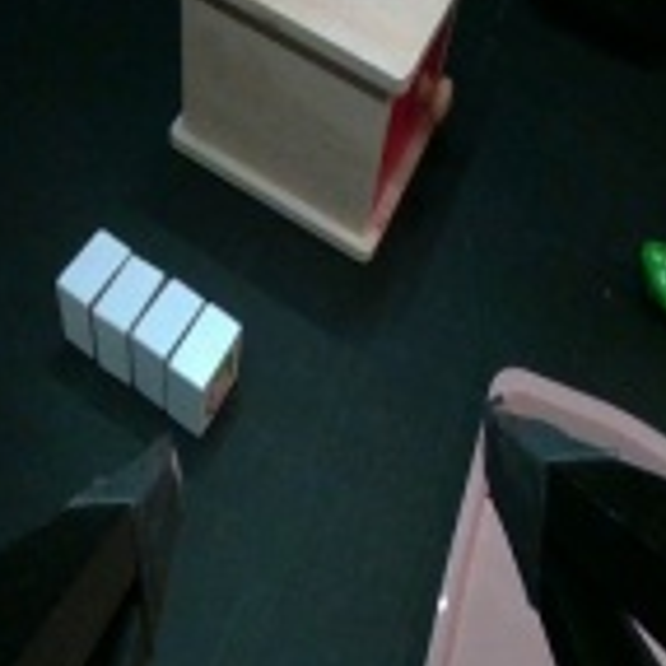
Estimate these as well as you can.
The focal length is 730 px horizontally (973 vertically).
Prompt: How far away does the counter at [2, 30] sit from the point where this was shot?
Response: The camera is 21.3 inches from the counter at [2, 30].

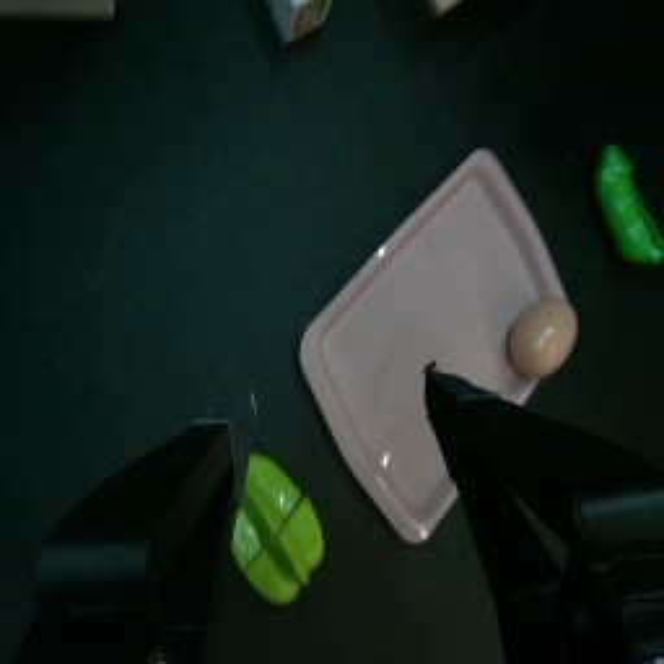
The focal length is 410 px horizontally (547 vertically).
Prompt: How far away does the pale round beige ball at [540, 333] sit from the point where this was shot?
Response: The camera is 13.8 inches from the pale round beige ball at [540, 333].

